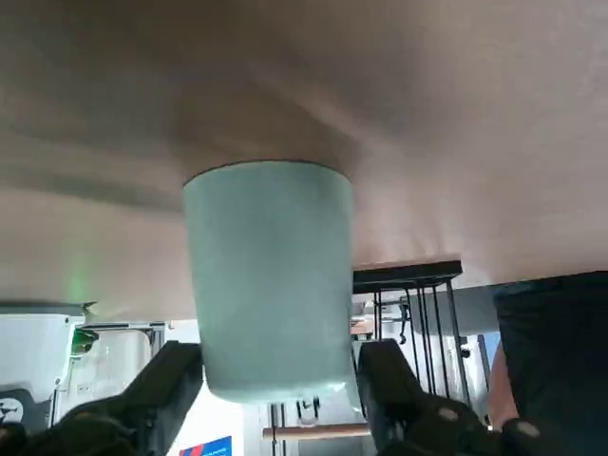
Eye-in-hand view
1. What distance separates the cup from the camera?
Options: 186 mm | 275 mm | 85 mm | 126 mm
126 mm
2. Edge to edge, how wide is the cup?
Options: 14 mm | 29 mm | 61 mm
61 mm
